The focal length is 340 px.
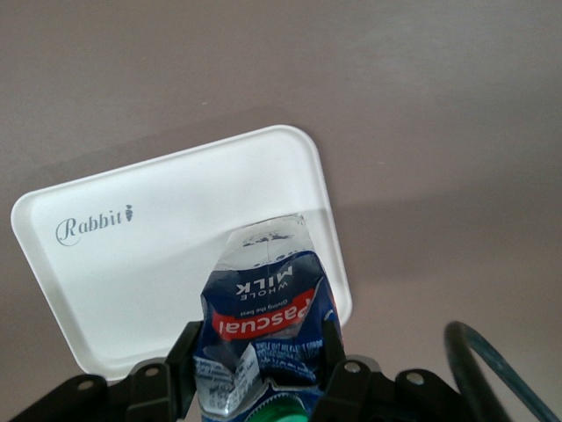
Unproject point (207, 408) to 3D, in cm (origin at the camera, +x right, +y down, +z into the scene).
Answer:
(-2.8, 7.3, 12.5)

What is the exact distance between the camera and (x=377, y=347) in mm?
377

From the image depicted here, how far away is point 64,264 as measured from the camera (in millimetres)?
352

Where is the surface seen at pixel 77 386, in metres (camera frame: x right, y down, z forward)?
(-0.063, 0.053, 0.103)

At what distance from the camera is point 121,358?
375 mm

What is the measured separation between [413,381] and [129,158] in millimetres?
310

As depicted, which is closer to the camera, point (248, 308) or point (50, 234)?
point (248, 308)

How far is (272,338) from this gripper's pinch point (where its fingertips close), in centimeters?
3.6

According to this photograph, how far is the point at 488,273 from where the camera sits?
0.351 m

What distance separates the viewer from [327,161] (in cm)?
32.6

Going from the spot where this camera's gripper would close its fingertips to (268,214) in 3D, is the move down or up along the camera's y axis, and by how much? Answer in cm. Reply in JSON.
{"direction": "up", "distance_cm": 5.8}

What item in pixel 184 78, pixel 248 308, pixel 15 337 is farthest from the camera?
pixel 15 337

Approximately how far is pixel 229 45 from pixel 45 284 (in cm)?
30.9

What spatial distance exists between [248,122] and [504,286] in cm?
31.2

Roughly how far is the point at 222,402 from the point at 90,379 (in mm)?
46

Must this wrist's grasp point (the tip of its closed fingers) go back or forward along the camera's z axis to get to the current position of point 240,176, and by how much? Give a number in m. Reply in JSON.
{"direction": "forward", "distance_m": 0.160}

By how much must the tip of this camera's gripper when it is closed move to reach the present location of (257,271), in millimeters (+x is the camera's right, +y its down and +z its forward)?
(-3, -28, 18)

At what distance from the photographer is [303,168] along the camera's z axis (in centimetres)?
31.9

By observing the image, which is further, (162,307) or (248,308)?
(162,307)

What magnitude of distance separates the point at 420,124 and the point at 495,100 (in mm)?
70

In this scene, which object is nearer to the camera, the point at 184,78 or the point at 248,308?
the point at 248,308

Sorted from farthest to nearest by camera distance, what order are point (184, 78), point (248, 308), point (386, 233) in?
point (386, 233), point (184, 78), point (248, 308)

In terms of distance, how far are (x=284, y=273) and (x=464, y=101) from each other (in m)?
0.252

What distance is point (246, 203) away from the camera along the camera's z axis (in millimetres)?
330

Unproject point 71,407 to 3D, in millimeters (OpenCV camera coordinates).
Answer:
(-60, 55, 95)

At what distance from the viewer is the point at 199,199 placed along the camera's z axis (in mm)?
330

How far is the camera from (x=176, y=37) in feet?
0.984
